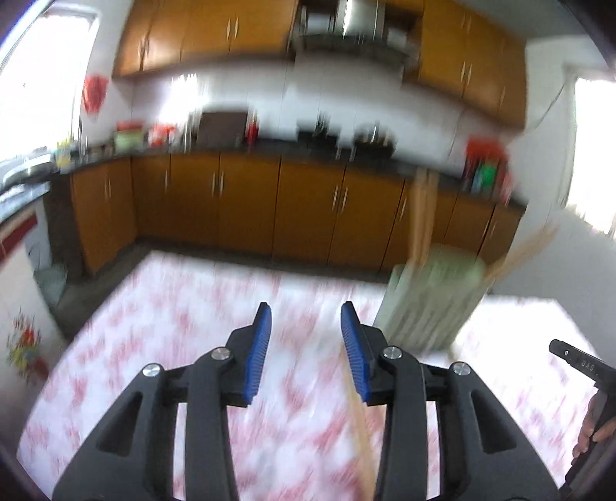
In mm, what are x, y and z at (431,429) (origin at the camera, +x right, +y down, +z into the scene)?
(148, 212, 193)

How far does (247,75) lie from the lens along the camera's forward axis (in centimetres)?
146.4

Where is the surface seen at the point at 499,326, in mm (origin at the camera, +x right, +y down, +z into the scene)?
(418, 163, 368)

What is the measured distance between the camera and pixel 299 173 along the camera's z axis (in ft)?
4.254

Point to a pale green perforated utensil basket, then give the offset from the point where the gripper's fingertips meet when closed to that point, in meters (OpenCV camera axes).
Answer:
(431, 297), offset (0.140, 0.016, 0.105)

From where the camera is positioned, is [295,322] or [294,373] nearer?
[294,373]

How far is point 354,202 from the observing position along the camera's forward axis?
53.50 inches

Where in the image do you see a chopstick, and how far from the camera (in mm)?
(360, 420), 211 mm

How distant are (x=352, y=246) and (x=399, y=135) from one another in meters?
1.016

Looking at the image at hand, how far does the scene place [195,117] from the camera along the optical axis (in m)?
1.547

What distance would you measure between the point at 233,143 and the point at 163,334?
61.80 inches

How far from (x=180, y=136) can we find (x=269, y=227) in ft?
3.841

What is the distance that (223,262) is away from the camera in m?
1.495

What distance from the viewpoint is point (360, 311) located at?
38.4cm

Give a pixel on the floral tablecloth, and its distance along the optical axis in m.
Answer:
[173, 328], 0.285 m

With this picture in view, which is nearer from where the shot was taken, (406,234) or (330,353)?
(330,353)

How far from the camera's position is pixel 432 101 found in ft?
4.787

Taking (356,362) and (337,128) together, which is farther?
(337,128)

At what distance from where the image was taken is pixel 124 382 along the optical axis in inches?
7.31

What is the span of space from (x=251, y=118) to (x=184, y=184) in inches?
30.01
